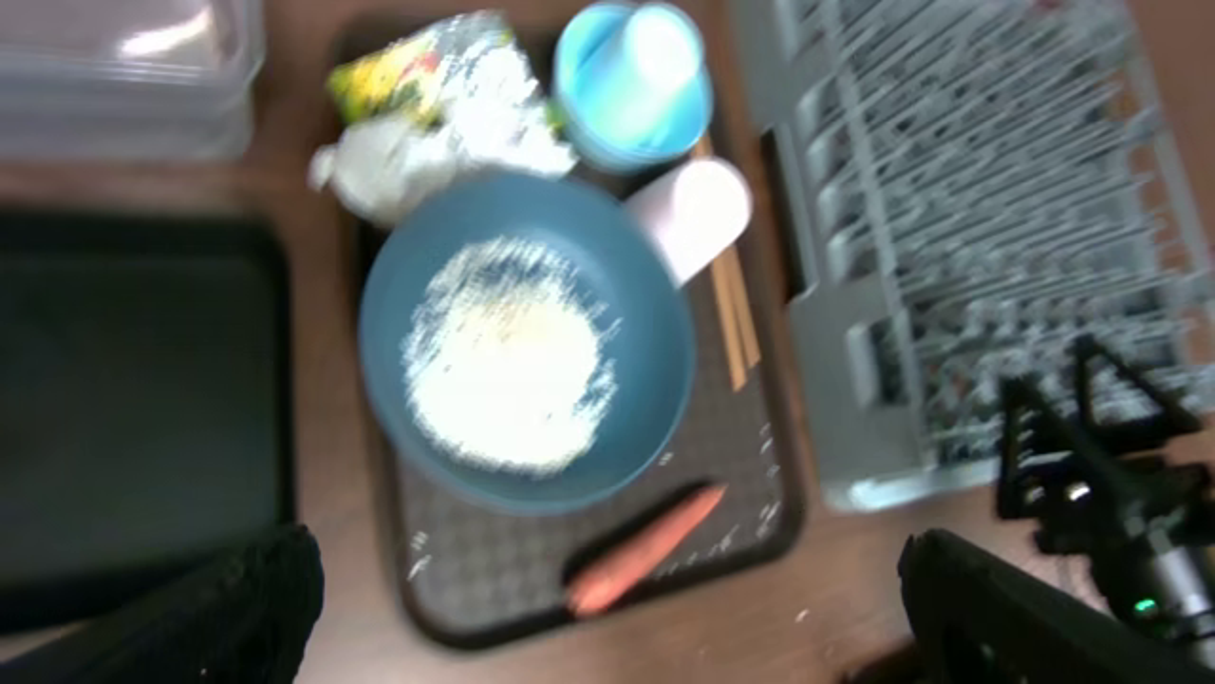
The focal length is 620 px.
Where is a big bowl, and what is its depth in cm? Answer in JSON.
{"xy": [523, 342], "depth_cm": 40.1}
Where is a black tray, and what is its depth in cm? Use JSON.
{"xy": [131, 398], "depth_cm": 30.9}
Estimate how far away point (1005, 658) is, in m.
0.073
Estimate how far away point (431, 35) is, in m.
0.384
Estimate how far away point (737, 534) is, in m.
0.442
